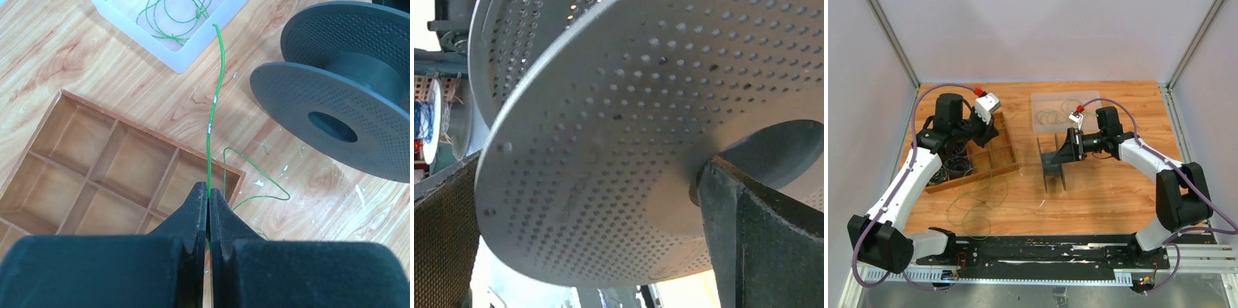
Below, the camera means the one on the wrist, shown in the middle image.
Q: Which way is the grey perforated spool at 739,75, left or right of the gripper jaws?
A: right
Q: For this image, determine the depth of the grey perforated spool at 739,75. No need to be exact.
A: around 100 mm
